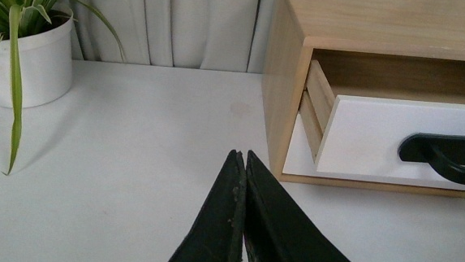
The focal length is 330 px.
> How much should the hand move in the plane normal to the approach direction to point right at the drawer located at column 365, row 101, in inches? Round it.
4 to the right / 2 down
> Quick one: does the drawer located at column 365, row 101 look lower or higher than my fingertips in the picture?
higher
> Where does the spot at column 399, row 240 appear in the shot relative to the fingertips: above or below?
below
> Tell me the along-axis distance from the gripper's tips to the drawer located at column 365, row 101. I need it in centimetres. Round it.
14
